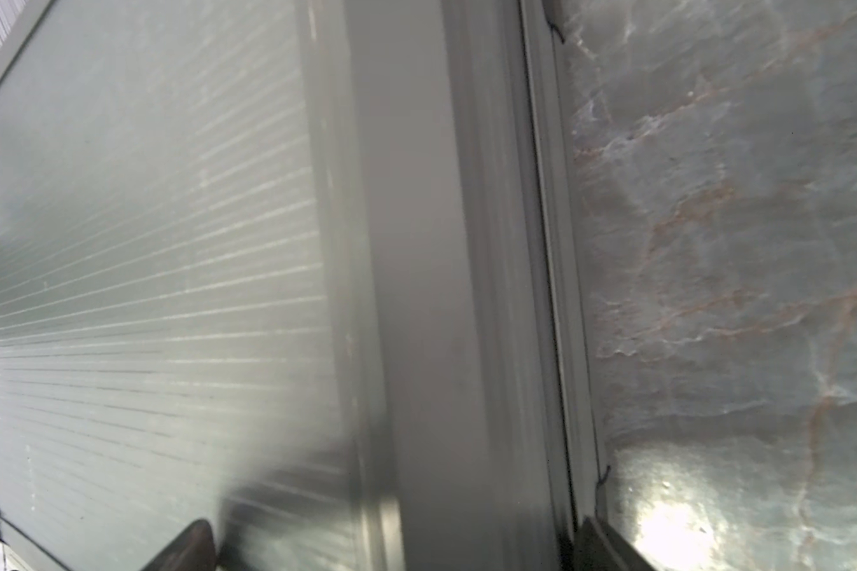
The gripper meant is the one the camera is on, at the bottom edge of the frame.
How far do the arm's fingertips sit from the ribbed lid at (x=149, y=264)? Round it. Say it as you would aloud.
eight centimetres
